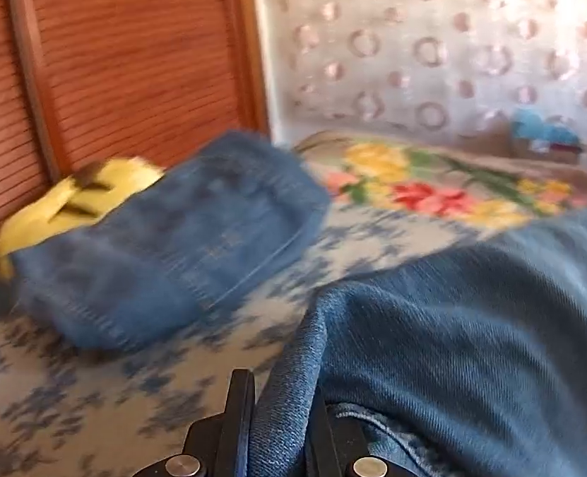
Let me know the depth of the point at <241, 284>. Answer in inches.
12.7 in

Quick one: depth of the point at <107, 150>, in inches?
35.8 in

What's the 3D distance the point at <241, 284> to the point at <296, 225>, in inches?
3.0 in

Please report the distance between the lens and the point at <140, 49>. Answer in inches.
36.9 in

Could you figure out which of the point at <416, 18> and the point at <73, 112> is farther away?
the point at <416, 18>

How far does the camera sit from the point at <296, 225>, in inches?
14.5 in

